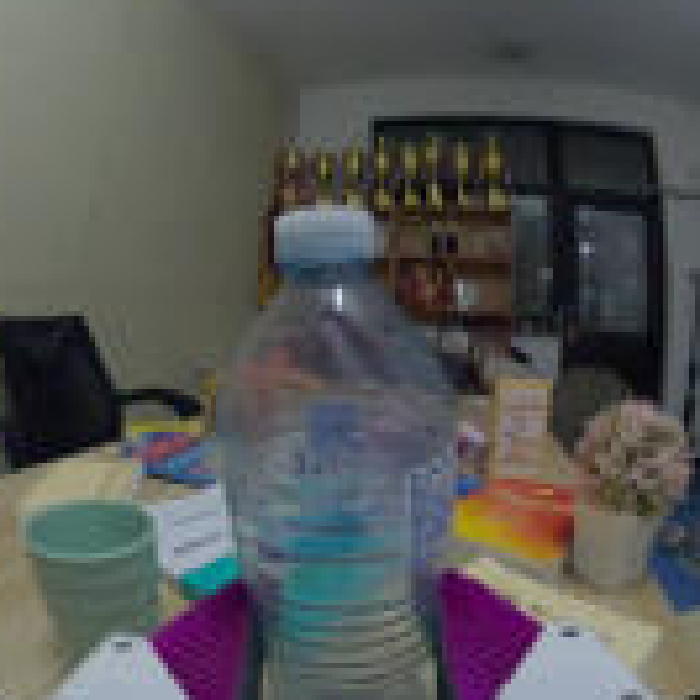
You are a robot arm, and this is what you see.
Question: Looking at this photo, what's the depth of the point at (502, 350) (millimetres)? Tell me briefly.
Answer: The point at (502, 350) is at a depth of 3152 mm.

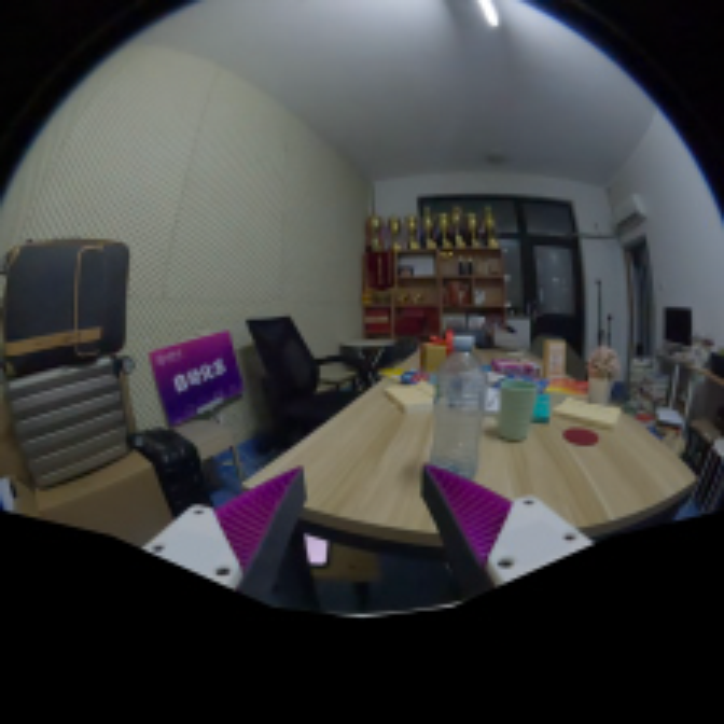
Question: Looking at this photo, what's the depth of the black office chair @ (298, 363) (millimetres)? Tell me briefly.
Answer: The black office chair @ (298, 363) is at a depth of 1897 mm.

